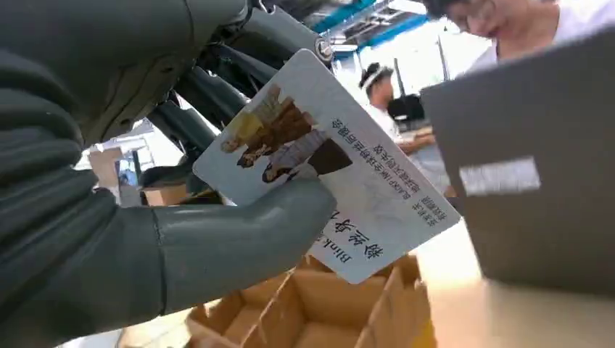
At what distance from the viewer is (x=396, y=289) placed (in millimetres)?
240

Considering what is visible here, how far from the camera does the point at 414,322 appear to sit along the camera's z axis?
263 mm
